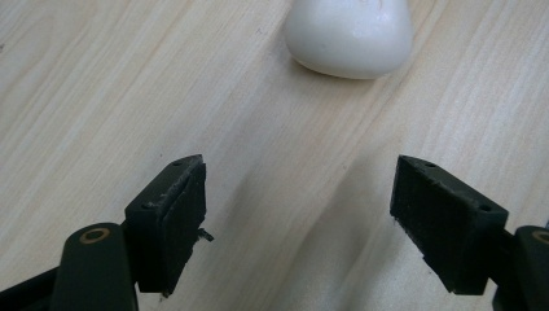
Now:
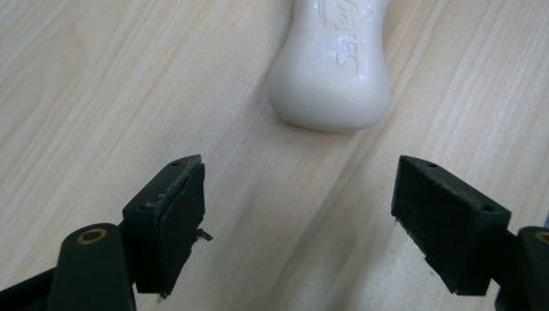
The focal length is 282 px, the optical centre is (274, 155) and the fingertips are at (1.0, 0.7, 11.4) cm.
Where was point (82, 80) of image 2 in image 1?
[93, 27]
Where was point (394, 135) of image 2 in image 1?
[412, 89]
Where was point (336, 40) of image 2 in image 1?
out of view
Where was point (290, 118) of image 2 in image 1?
[308, 61]
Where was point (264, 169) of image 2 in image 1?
[278, 118]
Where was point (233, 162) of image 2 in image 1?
[246, 111]
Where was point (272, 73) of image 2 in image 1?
[290, 18]
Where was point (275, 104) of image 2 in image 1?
[292, 45]
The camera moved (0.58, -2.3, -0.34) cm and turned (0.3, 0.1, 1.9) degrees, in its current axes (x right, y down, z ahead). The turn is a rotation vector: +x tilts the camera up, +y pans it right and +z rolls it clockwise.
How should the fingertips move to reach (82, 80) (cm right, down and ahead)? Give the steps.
In image 1: (93, 27)
Lens distortion: small
Without the rotation = (93, 27) rotated by (-0.3, -0.1, -1.9) degrees = (89, 35)
Disparity in y = 35 - 80 = -45 px
Pixels from centre = 35 - 155 = -120 px
Depth = (focal length * move down - pixels from centre * move ahead) / disparity = (282 * (-2.3) - (-120) * (-0.34)) / (-45) = (-648.6 - 40.8) / (-45) = -689.4 / (-45) = 15.3 cm
Right of the camera ~ -10.6 cm
Down from the camera ~ -4.1 cm
From the fingertips = (right, down, depth) - fingertips = (-10.6, -4.1, 15.3) - (1.0, 0.7, 11.4) = (-11.6, -4.8, 3.9) cm
Between the fingers? no
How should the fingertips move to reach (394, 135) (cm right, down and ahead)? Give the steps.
In image 1: (412, 89)
Lens distortion: small
Without the rotation = (412, 89) rotated by (-0.3, -0.1, -1.9) degrees = (409, 86)
Disparity in y = 86 - 135 = -49 px
Pixels from centre = 86 - 155 = -69 px
Depth = (focal length * move down - pixels from centre * move ahead) / disparity = (282 * (-2.3) - (-69) * (-0.34)) / (-49) = (-648.6 - 23.46) / (-49) = -672.06 / (-49) = 13.7 cm
Right of the camera = (x - centre x) * depth / focal length = (394 - 274) * 13.7 / 282 = 5.8 cm
Down from the camera = (y - centre y) * depth / focal length = (135 - 155) * 13.7 / 282 = -1.0 cm
From the fingertips = (right, down, depth) - fingertips = (5.8, -1.0, 13.7) - (1.0, 0.7, 11.4) = (4.8, -1.7, 2.3) cm
Between the fingers? no
